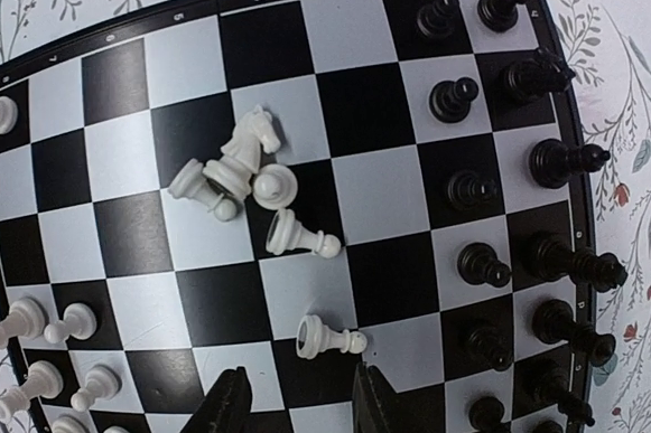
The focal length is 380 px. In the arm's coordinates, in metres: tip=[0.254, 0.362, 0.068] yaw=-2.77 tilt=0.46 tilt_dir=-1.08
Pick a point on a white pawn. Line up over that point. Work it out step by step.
White pawn: at (316, 337)
Spot straight below the gripper: (303, 346)
Offset right in the picture ≈ 0.005 m
Offset up in the picture ≈ 0.004 m
Picture right, in the arm's axes = (cos(yaw), sin(yaw)) = (cos(-2.77), sin(-2.77)) = (-0.932, -0.363)
Picture up, in the arm's axes = (-sin(yaw), cos(yaw)) = (0.363, -0.932)
Move = offset right × picture right + offset up × picture up = 0.005 × (-0.932, -0.363) + 0.004 × (0.363, -0.932) = (-0.003, -0.006) m
Target = tip + move = (0.254, 0.362) + (-0.003, -0.006) = (0.251, 0.356) m
Distance to move = √((-0.003)² + (-0.006)²) = 0.007 m
Lined up already (within 0.02 m)? 0.007 < 0.02, so yes
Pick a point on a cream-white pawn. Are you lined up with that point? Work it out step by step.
Cream-white pawn: at (288, 235)
Spot straight below the gripper: (303, 346)
Offset right in the picture ≈ -0.004 m
Offset up in the picture ≈ 0.038 m
Picture right, in the arm's axes = (cos(yaw), sin(yaw)) = (cos(-2.77), sin(-2.77)) = (-0.932, -0.363)
Picture up, in the arm's axes = (-sin(yaw), cos(yaw)) = (0.363, -0.932)
Move = offset right × picture right + offset up × picture up = -0.004 × (-0.932, -0.363) + 0.038 × (0.363, -0.932) = (0.018, -0.034) m
Target = tip + move = (0.254, 0.362) + (0.018, -0.034) = (0.272, 0.328) m
Distance to move = √(0.018² + (-0.034)²) = 0.038 m
Lined up (within 0.02 m)? 0.038 ≥ 0.02, so no
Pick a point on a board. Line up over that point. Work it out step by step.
Board: at (141, 93)
Spot straight below the gripper: (303, 346)
Offset right in the picture ≈ -0.062 m
Offset up in the picture ≈ 0.092 m
Picture right, in the arm's axes = (cos(yaw), sin(yaw)) = (cos(-2.77), sin(-2.77)) = (-0.932, -0.363)
Picture up, in the arm's axes = (-sin(yaw), cos(yaw)) = (0.363, -0.932)
Move = offset right × picture right + offset up × picture up = -0.062 × (-0.932, -0.363) + 0.092 × (0.363, -0.932) = (0.091, -0.063) m
Target = tip + move = (0.254, 0.362) + (0.091, -0.063) = (0.345, 0.299) m
Distance to move = √(0.091² + (-0.063)²) = 0.111 m
Lined up already (within 0.02 m)? 0.111 ≥ 0.02, so no
